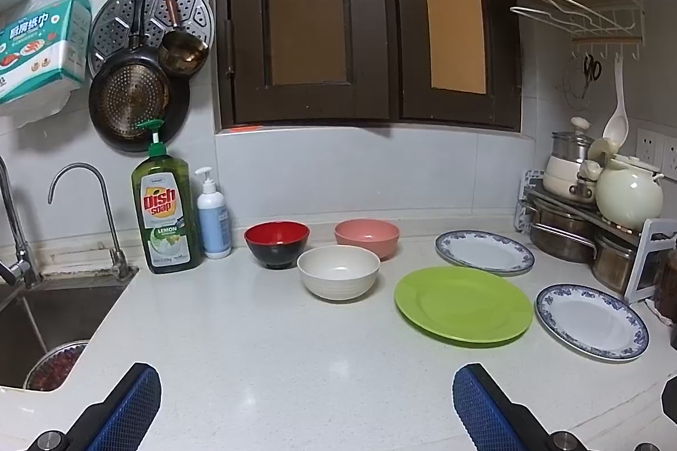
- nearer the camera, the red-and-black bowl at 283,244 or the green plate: the green plate
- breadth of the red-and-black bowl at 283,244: 96 mm
